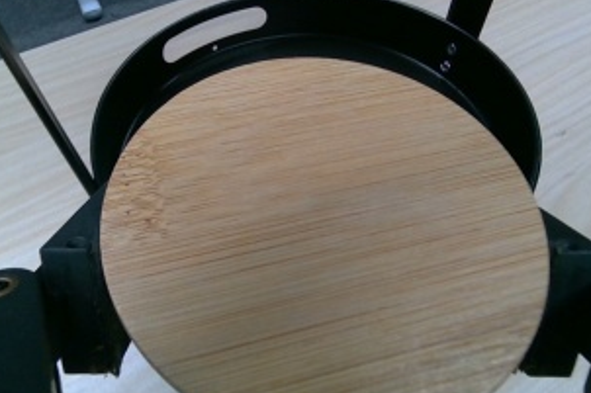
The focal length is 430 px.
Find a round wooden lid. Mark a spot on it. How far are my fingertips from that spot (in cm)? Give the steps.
Where the fingertips would meet: at (300, 204), depth ~ 11.4 cm
Round wooden lid: at (323, 239), depth ~ 7.0 cm
Forward = object depth - fingertip depth = 7.0 - 11.4 = -4.4 cm
Right of the fingertips ~ 0.0 cm
Down from the fingertips ~ 0.3 cm
Distance = sqrt(forward**2 + right**2 + down**2) = sqrt((-4.4)**2 + 0.0**2 + 0.3**2) = 4.4 cm
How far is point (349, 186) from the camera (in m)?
0.075
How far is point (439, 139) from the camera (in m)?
0.080
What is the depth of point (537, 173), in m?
0.208
